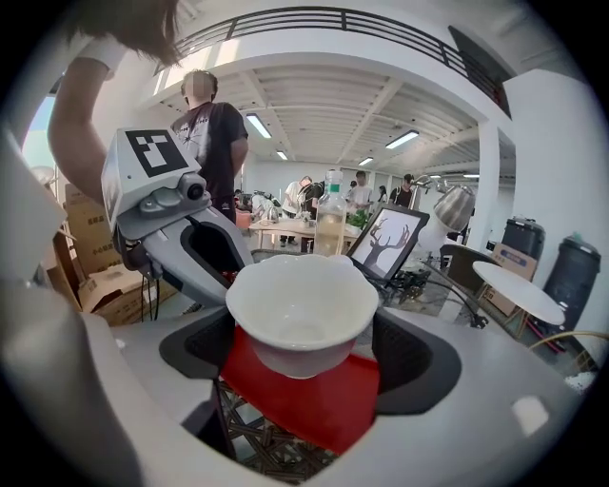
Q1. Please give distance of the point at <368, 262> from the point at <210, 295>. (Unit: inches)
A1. Roughly 13.8 inches.

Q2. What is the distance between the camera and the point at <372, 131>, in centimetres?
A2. Roughly 279.2 centimetres.

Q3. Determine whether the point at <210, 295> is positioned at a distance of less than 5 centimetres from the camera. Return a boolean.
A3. False

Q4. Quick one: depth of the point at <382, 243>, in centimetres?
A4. Roughly 34.5 centimetres.

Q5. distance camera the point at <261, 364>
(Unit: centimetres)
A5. Roughly 13.2 centimetres.

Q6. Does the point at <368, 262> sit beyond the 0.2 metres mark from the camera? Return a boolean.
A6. True

